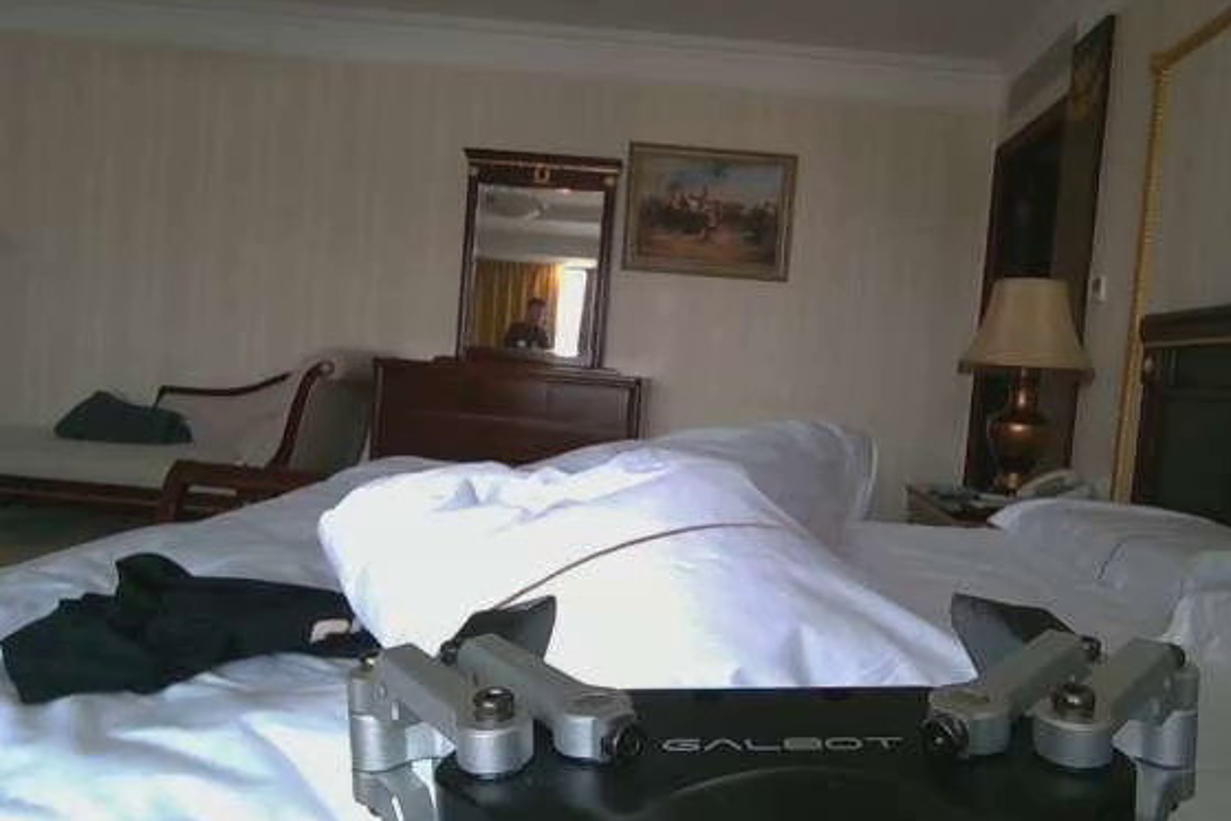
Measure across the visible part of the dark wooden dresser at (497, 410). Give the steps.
Physical size ≈ 109.7 cm
Edges: (374, 404), (640, 417)
Apparent size = √((640 − 374)² + (417 − 404)²) = 266 px
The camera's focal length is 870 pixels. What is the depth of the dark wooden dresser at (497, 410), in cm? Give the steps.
Distance from the camera = focal length × physical size ÷ apparent size = 870 × 109.7 ÷ 266 = 358.8 cm
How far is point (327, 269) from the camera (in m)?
3.961
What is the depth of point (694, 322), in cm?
396.8
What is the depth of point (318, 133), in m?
3.933
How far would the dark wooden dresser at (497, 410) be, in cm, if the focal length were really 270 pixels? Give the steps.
Distance from the camera = focal length × physical size ÷ apparent size = 270 × 109.7 ÷ 266 = 111.3 cm
